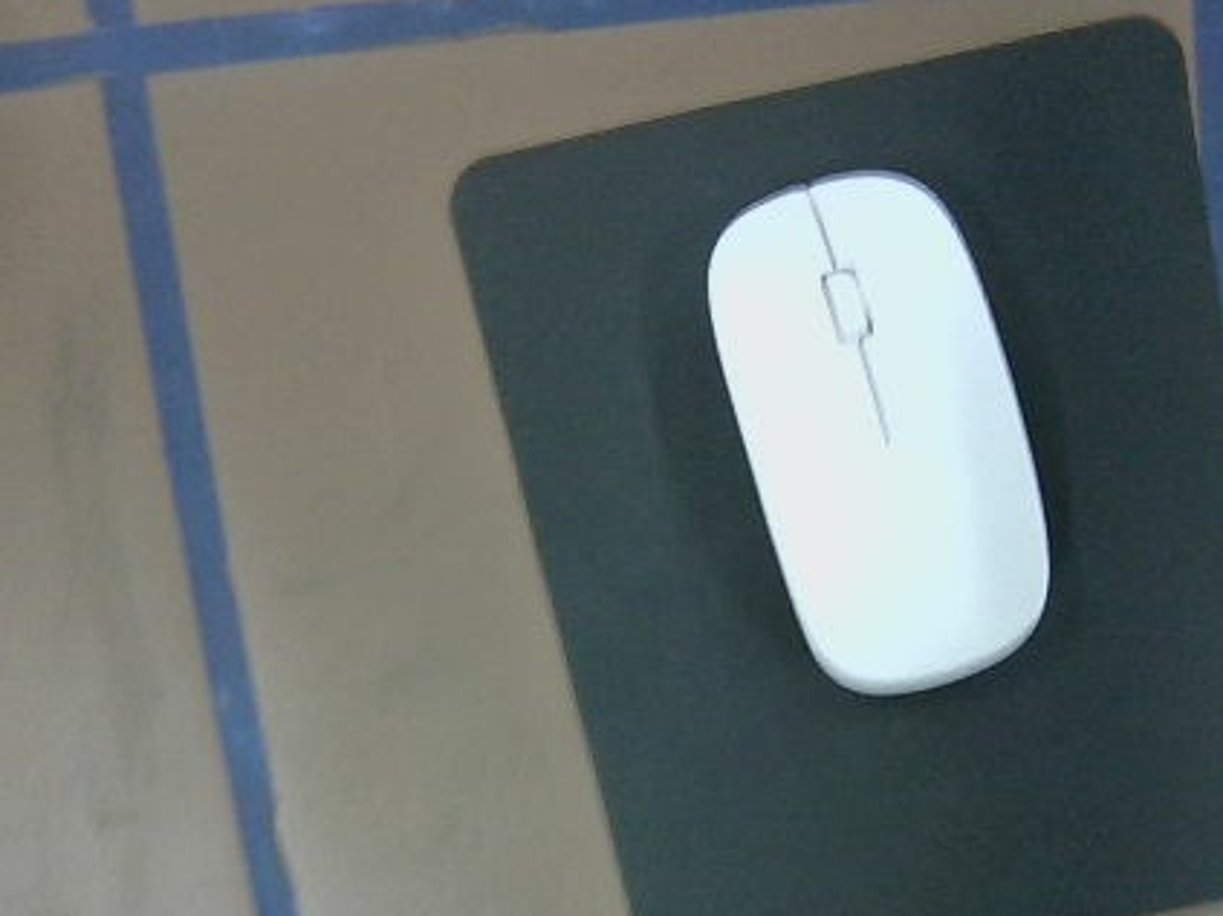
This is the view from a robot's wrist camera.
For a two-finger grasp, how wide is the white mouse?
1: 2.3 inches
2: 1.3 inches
1
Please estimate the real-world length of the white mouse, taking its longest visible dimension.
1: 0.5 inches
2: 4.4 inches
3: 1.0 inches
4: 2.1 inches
2
